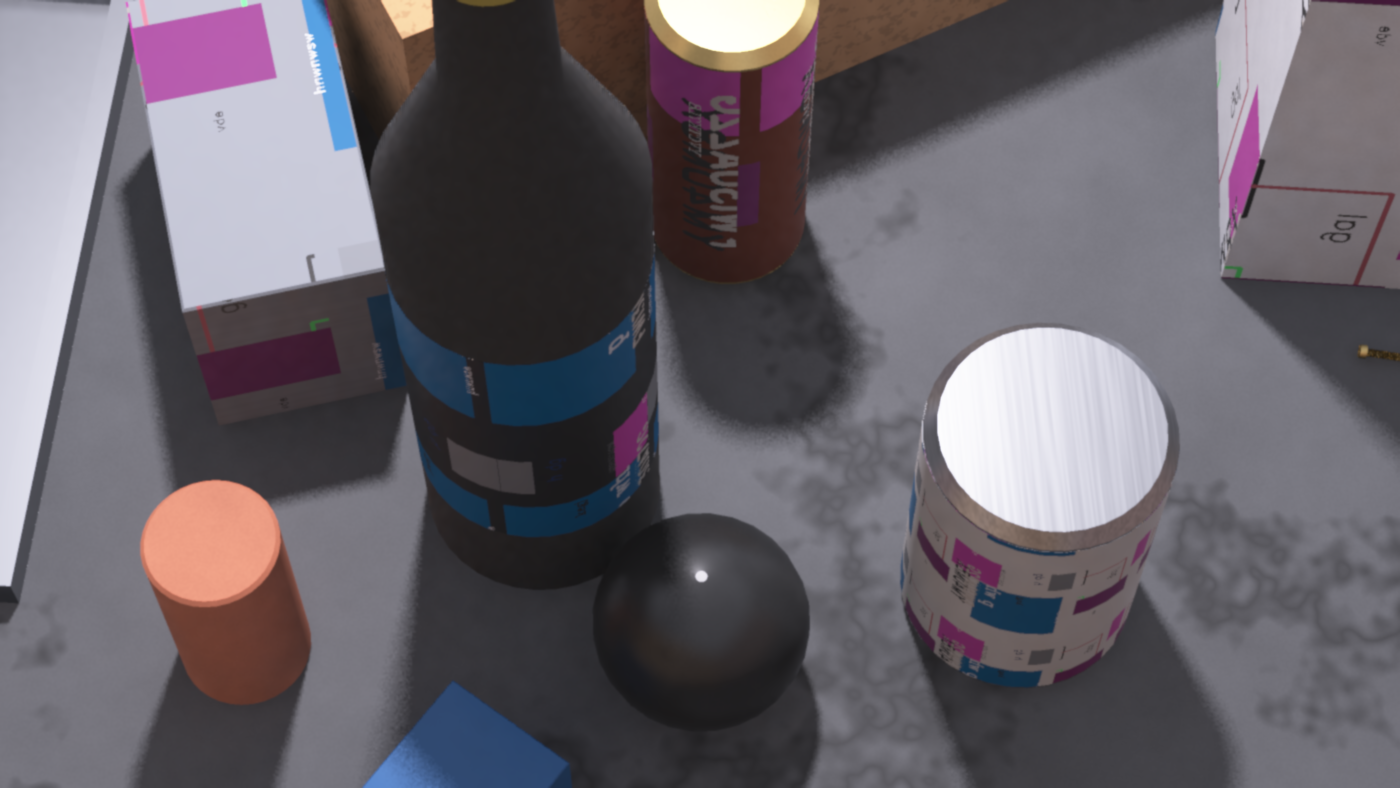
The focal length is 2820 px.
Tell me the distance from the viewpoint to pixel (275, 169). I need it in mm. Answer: Approx. 888 millimetres
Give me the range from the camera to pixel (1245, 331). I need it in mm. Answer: Approx. 949 millimetres
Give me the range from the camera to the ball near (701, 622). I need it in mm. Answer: Approx. 829 millimetres
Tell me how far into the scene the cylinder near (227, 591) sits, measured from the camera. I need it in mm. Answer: Approx. 818 millimetres
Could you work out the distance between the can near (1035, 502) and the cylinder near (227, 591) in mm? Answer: Approx. 235 millimetres
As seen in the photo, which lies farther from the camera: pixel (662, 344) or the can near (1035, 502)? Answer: Pixel (662, 344)
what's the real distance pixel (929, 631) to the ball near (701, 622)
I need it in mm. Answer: Approx. 88 millimetres
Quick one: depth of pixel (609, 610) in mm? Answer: Approx. 843 millimetres
